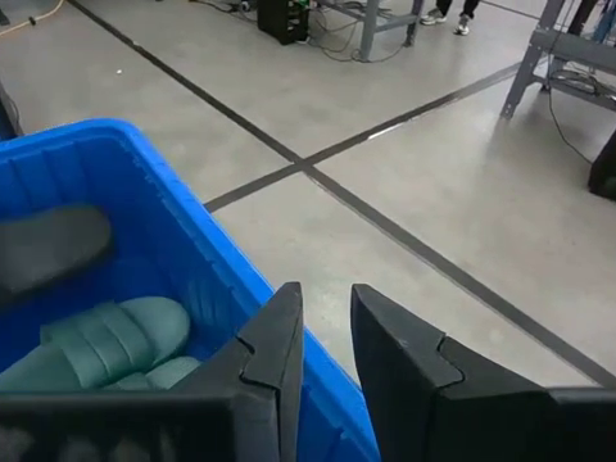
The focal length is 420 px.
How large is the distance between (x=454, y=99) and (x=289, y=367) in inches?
125.51

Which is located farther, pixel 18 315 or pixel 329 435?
pixel 18 315

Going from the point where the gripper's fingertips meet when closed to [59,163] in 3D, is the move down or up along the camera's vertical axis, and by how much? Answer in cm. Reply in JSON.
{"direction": "up", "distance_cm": 9.1}

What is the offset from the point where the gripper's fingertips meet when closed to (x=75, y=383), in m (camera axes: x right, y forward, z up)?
(-0.228, 0.279, -0.126)

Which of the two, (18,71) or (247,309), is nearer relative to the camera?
(247,309)

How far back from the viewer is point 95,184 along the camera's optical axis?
18.83 inches

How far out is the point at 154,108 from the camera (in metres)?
2.563

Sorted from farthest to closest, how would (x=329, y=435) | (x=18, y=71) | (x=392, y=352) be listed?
(x=18, y=71), (x=329, y=435), (x=392, y=352)

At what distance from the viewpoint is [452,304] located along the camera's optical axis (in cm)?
168.0

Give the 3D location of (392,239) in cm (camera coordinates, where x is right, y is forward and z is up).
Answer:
(37.9, 191.4, -3.7)

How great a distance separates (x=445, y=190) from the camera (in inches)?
86.45

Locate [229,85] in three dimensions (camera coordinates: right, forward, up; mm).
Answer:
(-541, 2845, 996)

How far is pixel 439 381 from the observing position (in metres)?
0.062

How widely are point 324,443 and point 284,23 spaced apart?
3.496 metres

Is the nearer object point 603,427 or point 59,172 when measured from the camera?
point 603,427

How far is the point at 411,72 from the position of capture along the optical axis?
3.181 metres

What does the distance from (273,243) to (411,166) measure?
3.165 feet

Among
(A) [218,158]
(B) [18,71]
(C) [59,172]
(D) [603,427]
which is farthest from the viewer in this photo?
(B) [18,71]

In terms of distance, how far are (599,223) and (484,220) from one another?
607mm

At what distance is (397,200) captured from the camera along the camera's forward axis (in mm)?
2102

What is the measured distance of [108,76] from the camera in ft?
9.296

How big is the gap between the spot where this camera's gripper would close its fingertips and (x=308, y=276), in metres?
1.620

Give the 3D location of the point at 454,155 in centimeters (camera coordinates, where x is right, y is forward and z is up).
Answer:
(84.7, 243.7, 43.4)

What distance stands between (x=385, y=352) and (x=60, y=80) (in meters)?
3.334

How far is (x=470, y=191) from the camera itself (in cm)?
220.4

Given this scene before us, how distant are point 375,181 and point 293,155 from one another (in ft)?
1.543

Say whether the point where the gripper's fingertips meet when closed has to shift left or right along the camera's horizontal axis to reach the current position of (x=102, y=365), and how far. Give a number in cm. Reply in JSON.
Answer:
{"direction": "left", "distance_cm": 20.5}
